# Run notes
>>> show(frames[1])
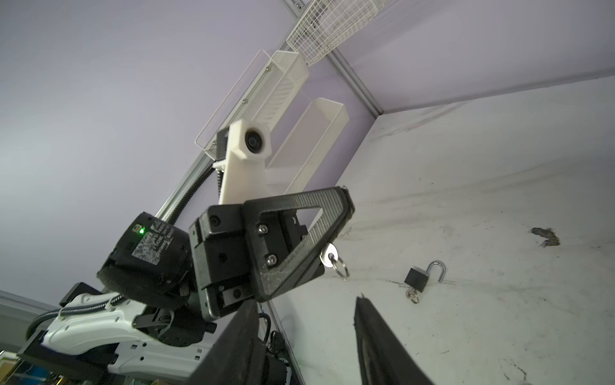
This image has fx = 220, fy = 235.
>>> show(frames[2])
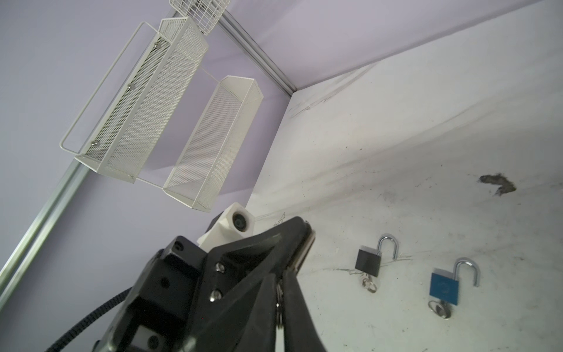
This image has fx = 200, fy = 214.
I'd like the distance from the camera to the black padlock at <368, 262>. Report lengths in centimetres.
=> 29.5
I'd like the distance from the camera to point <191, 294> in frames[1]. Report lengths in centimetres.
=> 20.1
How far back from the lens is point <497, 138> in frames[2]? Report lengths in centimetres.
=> 25.5
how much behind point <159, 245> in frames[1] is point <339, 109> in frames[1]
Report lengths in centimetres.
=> 43.1
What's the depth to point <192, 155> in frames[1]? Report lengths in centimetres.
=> 60.7
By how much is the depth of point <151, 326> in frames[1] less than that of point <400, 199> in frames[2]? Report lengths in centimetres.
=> 8.8
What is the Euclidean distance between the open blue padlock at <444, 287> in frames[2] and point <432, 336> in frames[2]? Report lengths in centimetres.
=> 5.3
